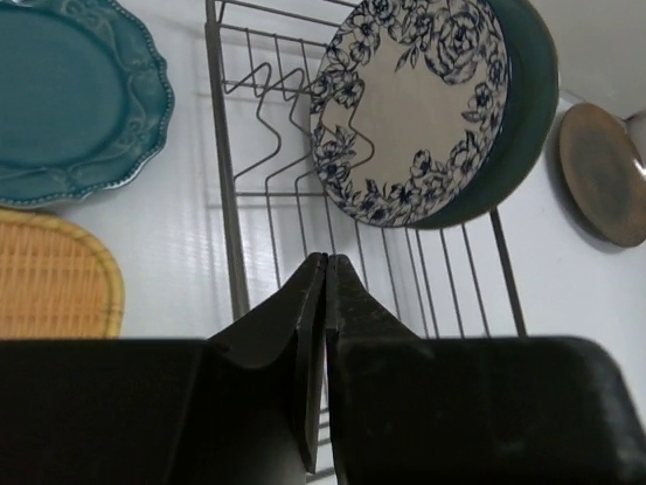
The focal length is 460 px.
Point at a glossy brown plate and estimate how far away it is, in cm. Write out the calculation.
Position in the image: (604, 172)
Opposite edges: (571, 107), (639, 243)
Size in pixels = √((639 − 571)² + (243 − 107)²) = 152 px
Real size ≈ 24.2 cm
Distance from the camera = focal length × real size / size in pixels = 460 × 24.2 / 152 = 73.2 cm
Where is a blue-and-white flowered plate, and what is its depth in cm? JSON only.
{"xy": [411, 99], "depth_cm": 38.9}
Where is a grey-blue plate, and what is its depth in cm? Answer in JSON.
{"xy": [530, 99], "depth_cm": 33.9}
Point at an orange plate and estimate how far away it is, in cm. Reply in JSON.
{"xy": [32, 276], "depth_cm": 30.9}
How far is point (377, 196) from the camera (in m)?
0.408
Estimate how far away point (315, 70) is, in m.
0.501
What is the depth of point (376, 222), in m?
0.392
